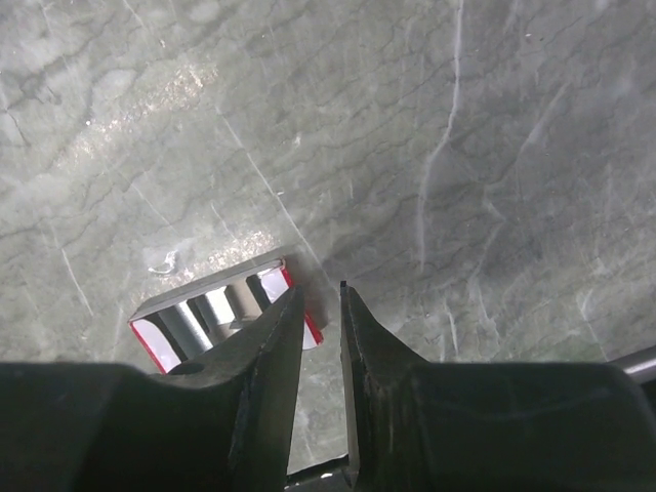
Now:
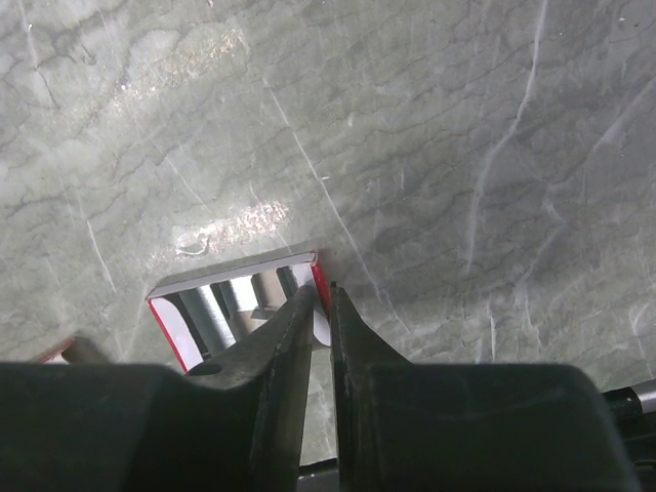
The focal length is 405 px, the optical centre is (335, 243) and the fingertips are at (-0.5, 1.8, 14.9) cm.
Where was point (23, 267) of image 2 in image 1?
[2, 297]
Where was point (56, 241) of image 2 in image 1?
[33, 270]
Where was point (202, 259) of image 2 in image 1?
[173, 277]
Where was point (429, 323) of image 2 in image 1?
[392, 323]
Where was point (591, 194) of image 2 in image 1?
[525, 191]
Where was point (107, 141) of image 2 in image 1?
[75, 173]
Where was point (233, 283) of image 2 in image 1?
[208, 297]
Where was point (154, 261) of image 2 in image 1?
[127, 283]
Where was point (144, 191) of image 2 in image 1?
[113, 216]
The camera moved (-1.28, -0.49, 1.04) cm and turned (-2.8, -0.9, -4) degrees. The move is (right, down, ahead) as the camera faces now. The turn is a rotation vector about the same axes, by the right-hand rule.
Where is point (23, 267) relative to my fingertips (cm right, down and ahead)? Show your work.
Match in image 1: (2, 297)
Lens distortion: small
Corrected for the turn = (2, 297) rotated by (2.8, 0.9, 4) degrees = (12, 254)
Shift in y = 254 - 267 = -13 px
Pixels from centre = 254 - 243 = 11 px
Depth = (focal length * move down - pixels from centre * move ahead) / shift = (405 * (-0.49) - 11 * 1.04) / (-13) = (-198.45 - 11.44) / (-13) = -209.89 / (-13) = 16.1 cm
Right of the camera: about -12.6 cm
Down from the camera: about 0.9 cm
From the fingertips = (right, down, depth) - fingertips = (-12.6, 0.9, 16.1) - (-0.5, 1.8, 14.9) = (-12.1, -0.9, 1.2) cm
Would closing now pinch that exact spot? no
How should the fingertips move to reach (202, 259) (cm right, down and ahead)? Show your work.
Match in image 1: (173, 277)
Lens distortion: small
Corrected for the turn = (173, 277) rotated by (2.8, 0.9, 4) degrees = (179, 246)
Shift in x = 179 - 202 = -23 px
Pixels from centre = 179 - 335 = -156 px
Depth = (focal length * move right - pixels from centre * move ahead) / shift = (405 * (-1.28) - (-156) * 1.04) / (-23) = (-518.4 - (-162.24)) / (-23) = -356.16 / (-23) = 15.5 cm
Right of the camera = (x - centre x) * depth / focal length = (202 - 335) * 15.5 / 405 = -5.1 cm
Down from the camera = (y - centre y) * depth / focal length = (259 - 243) * 15.5 / 405 = 0.6 cm
From the fingertips = (right, down, depth) - fingertips = (-5.1, 0.6, 15.5) - (-0.5, 1.8, 14.9) = (-4.6, -1.2, 0.6) cm
Would closing now pinch that exact spot? maybe
